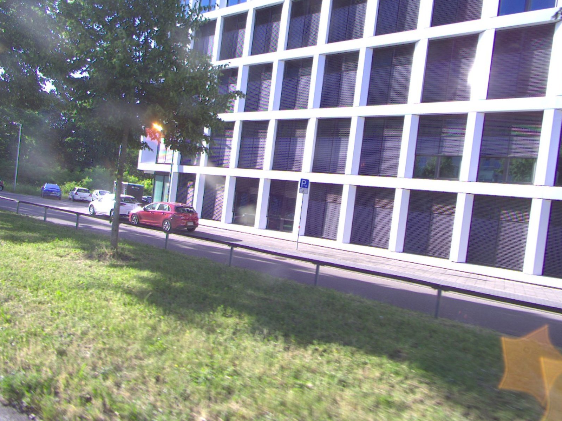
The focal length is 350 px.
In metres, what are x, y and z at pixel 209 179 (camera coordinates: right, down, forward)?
(-4.82, -1.98, 23.54)

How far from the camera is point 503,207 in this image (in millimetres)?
14346

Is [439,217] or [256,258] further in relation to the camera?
[439,217]

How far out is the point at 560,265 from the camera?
43.0ft

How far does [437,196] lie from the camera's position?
51.5ft

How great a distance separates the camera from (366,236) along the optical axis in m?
17.4

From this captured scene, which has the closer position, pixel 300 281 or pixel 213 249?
pixel 300 281

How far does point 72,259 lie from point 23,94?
8.45 meters

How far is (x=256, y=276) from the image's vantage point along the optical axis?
789cm

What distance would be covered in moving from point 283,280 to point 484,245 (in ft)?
35.4

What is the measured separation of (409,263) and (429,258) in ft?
2.95

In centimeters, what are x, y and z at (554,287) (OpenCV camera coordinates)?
(1045, 284, 1293)

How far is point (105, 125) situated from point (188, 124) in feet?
5.27

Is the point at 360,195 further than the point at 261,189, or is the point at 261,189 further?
the point at 261,189

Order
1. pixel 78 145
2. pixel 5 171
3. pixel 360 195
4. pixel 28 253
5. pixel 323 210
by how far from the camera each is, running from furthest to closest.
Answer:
pixel 78 145, pixel 5 171, pixel 323 210, pixel 360 195, pixel 28 253

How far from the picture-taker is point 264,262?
463 inches

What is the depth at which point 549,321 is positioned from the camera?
8.06 m

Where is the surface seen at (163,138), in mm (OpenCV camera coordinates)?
(-2767, -1621, 8282)

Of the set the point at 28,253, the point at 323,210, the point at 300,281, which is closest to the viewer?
the point at 28,253

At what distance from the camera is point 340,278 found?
10496 mm

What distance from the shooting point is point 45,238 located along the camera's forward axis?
380 inches

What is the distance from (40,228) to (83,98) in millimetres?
6728

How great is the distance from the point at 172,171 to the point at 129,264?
18876 millimetres
